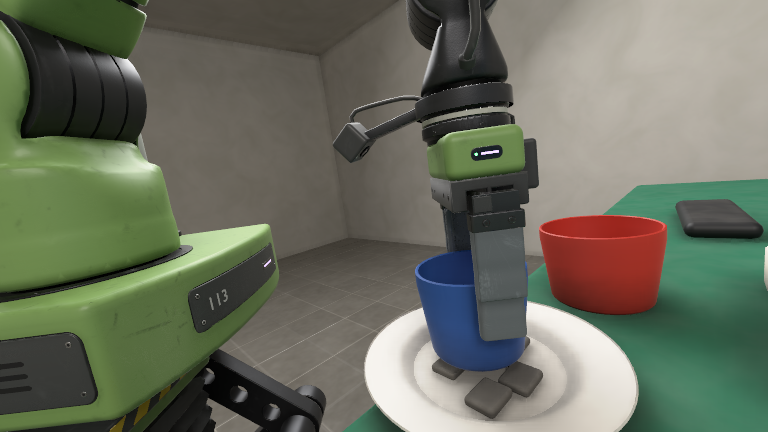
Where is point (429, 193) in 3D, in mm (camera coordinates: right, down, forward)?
(518, -256, 3513)

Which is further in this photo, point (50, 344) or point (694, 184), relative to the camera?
point (694, 184)

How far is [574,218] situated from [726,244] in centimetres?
24.9

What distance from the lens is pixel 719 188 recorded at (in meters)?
0.80

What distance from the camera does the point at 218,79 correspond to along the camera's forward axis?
3552 millimetres

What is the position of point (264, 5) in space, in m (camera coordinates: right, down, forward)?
(-1.172, -2.064, 3.026)

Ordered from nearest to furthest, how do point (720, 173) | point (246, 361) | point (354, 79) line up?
point (246, 361)
point (720, 173)
point (354, 79)

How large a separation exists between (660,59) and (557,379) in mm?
2643

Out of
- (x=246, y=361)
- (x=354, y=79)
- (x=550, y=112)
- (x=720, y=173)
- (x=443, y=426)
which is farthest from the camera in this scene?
(x=354, y=79)

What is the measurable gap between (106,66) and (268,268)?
240 millimetres

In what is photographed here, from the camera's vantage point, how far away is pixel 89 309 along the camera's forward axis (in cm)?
18.5

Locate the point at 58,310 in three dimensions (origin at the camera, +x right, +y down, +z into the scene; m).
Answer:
(-0.194, 0.056, 0.184)

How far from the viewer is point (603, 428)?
16.3 cm

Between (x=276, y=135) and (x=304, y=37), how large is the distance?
1.25m

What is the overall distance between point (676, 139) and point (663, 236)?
7.926 ft

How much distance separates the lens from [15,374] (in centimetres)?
18.7

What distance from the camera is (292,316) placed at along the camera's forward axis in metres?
2.25

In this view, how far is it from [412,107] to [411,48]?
0.60m

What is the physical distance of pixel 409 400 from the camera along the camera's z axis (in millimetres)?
204

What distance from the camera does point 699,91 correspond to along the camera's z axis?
187.5 cm

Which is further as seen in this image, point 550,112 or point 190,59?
point 190,59

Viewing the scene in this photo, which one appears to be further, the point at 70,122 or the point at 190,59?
the point at 190,59

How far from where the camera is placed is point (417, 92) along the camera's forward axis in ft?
10.99
